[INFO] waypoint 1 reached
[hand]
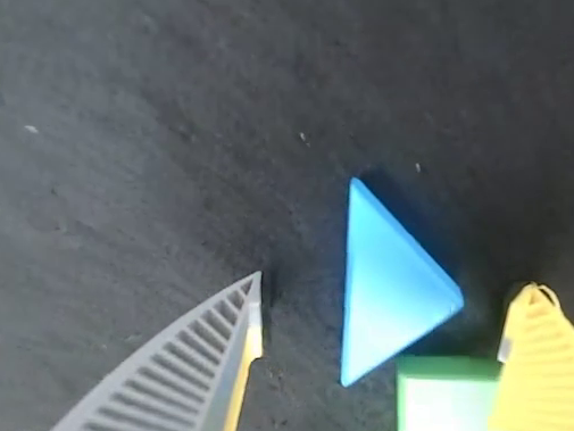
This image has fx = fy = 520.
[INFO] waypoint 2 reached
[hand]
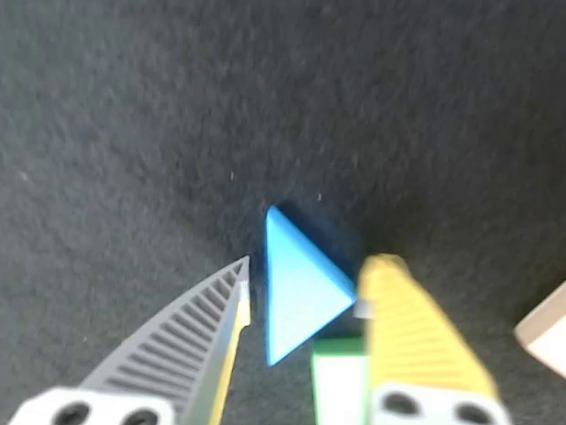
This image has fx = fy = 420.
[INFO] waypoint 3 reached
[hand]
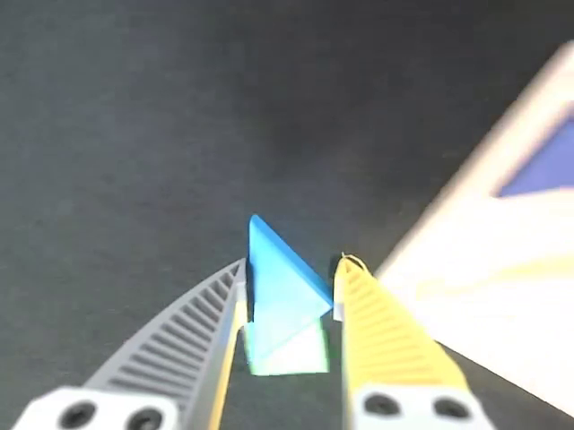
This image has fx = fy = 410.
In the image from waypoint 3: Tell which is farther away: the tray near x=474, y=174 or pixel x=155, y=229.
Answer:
pixel x=155, y=229
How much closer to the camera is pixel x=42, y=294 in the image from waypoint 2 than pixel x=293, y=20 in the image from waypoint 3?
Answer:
2.6 cm
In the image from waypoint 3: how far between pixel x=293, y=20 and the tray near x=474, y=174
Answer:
8.6 cm
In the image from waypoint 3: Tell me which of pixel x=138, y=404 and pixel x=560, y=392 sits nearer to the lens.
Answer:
pixel x=138, y=404
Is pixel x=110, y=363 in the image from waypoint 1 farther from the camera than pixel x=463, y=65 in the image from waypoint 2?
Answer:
yes
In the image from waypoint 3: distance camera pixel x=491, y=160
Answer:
14.9 cm
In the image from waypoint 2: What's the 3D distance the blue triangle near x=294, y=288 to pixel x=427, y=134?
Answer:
4.8 cm
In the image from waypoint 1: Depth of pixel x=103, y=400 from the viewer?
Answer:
8.6 cm
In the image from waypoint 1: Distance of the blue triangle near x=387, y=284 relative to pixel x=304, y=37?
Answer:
4.8 cm
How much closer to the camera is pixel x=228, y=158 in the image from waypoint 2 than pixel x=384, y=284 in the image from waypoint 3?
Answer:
8.0 cm
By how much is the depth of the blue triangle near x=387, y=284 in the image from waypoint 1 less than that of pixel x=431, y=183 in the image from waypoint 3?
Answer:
5.5 cm
